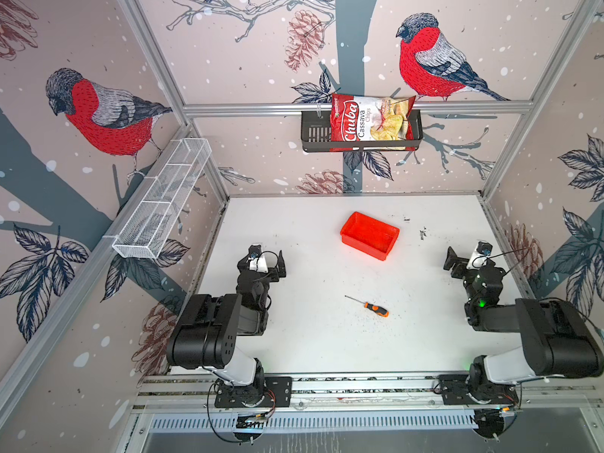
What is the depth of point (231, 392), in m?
0.678
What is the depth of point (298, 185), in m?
1.241
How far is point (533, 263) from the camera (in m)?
0.977
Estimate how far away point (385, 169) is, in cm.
119.3
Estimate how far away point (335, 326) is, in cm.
86.8
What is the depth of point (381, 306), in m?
0.904
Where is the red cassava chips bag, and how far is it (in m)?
(354, 117), 0.890 m
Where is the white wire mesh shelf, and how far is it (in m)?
(170, 187), 0.827 m
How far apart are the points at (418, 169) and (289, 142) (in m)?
0.556
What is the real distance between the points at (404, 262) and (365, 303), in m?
0.218
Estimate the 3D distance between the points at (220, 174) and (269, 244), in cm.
39.2
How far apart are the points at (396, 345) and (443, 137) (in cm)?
77.6
